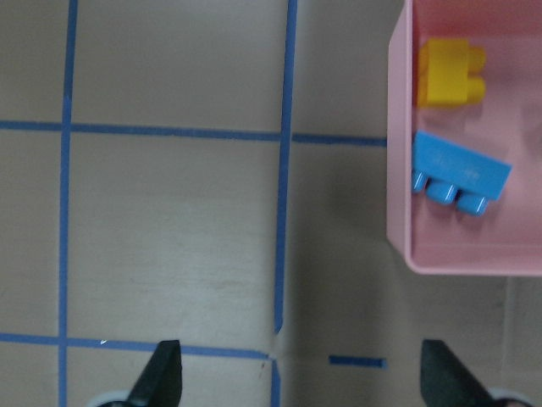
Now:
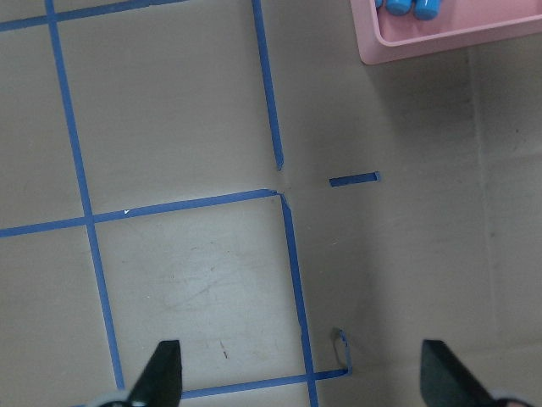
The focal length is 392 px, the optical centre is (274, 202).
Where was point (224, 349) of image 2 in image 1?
out of view
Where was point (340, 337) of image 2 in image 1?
out of view
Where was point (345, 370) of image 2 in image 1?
out of view
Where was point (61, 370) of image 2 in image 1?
out of view
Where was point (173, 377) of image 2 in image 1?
on the gripper
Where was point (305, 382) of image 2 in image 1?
out of view
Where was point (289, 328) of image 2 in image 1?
out of view
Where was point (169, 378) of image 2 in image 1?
on the gripper
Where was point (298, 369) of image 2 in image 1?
out of view
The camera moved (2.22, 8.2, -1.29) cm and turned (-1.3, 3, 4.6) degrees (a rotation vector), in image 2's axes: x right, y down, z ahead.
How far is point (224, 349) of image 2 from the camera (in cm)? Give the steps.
Match in image 1: out of view, so can't triangulate
Depth ≈ 49.4 cm
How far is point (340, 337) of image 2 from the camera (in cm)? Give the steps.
Match in image 1: out of view, so can't triangulate
Depth ≈ 49.3 cm
